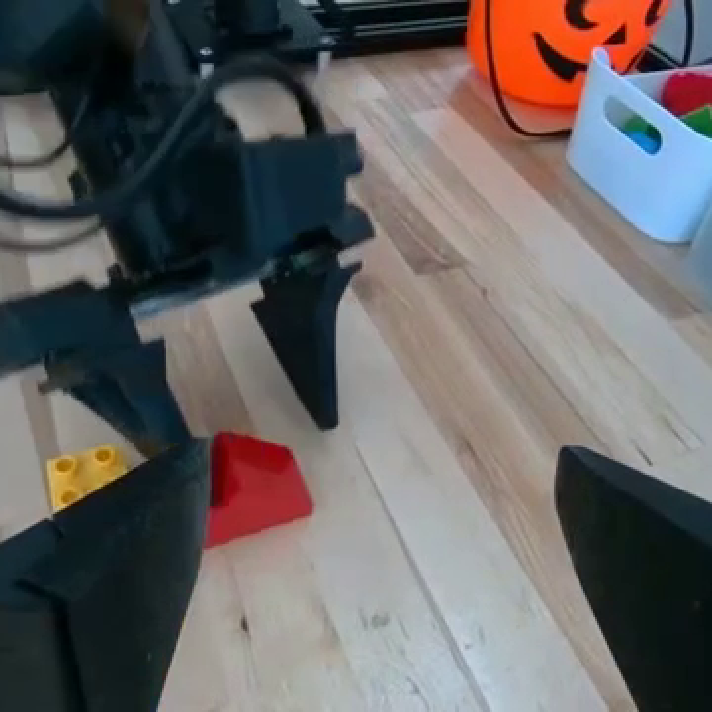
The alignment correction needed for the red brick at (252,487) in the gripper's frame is 42 mm to the left and 90 mm down.
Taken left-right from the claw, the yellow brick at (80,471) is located 115 mm to the left.
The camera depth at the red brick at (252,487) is 269 mm.
